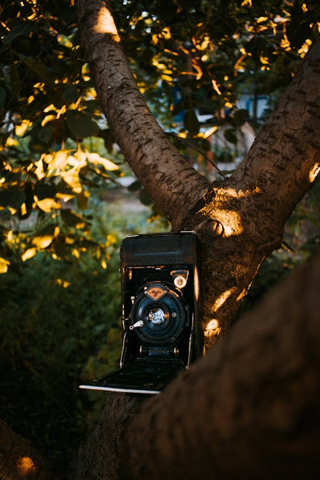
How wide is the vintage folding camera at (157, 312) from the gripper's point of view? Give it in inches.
3
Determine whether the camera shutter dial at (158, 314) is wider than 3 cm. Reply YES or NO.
YES
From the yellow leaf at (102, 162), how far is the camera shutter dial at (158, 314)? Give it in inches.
11
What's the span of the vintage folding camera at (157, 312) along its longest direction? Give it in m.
0.18
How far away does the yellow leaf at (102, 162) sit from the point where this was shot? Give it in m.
0.89
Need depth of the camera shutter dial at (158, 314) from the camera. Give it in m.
0.71
